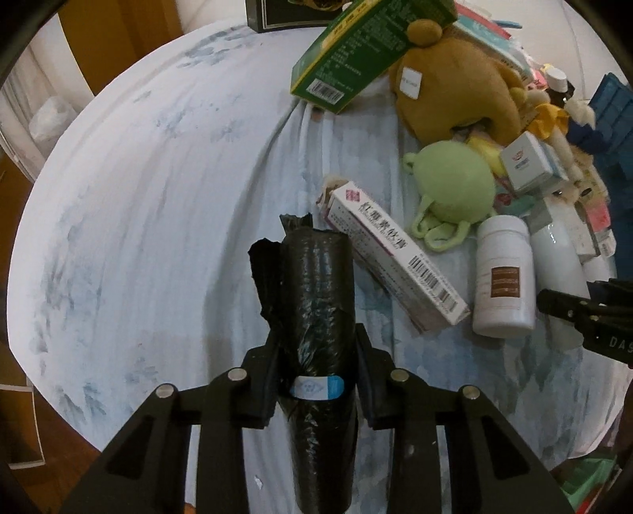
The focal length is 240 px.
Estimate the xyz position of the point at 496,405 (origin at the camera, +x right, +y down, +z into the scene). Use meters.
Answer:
(0.136, 0.104, 0.124)

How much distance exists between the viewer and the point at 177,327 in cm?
13.6

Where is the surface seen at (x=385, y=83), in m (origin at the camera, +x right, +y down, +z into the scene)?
(0.088, -0.234, 0.235)

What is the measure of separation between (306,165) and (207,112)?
14.2cm

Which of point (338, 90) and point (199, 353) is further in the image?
point (338, 90)

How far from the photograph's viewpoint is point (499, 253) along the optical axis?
129 mm

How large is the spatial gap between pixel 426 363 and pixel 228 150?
0.223 m

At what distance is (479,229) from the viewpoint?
153 mm

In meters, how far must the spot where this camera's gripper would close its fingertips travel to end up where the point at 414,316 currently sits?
0.060

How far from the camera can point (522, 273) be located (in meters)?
0.115

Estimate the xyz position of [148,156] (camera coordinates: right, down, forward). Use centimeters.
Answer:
(-16.9, -11.2, 18.2)

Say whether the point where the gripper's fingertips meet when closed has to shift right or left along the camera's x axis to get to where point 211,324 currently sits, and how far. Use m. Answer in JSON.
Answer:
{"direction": "left", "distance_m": 0.064}

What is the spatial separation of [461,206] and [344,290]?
11.0 centimetres

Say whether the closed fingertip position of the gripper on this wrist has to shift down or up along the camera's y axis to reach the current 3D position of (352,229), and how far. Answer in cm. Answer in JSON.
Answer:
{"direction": "up", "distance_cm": 5.7}

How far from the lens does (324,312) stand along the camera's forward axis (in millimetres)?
95

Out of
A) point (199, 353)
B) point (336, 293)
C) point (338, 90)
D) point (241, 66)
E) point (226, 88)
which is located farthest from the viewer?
point (241, 66)

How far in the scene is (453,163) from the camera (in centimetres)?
13.7

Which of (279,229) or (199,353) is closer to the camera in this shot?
(199,353)

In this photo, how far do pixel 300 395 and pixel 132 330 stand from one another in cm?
13.2

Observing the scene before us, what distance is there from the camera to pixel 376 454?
11.4 cm

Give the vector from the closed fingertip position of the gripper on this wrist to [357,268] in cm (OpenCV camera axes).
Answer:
(2.6, -3.4, 2.2)

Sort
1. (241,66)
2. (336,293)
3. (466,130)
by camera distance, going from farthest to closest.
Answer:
1. (241,66)
2. (466,130)
3. (336,293)

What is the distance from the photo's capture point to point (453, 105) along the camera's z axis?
0.130m

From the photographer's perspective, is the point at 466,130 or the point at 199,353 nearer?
the point at 199,353

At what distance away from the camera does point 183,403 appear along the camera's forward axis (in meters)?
0.066

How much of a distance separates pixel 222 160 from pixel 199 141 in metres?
0.043

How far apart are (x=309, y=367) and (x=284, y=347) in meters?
0.013
